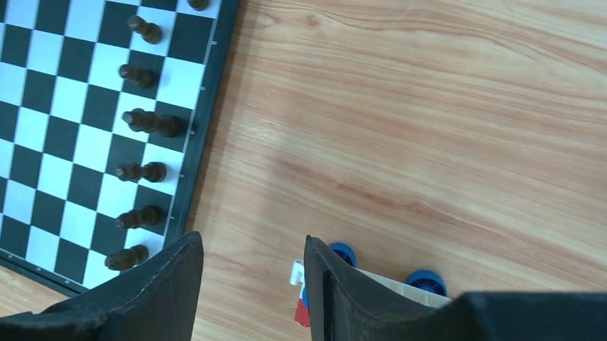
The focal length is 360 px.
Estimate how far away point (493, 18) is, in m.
0.24
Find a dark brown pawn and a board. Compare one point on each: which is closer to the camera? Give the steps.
Dark brown pawn: pixel (144, 28), depth ≈ 27.3 cm
Board: pixel (30, 134), depth ≈ 33.5 cm
Depths: 27.3 < 33.5
Closer to the camera: dark brown pawn
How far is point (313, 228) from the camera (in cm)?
28.4
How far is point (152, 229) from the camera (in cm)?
30.2
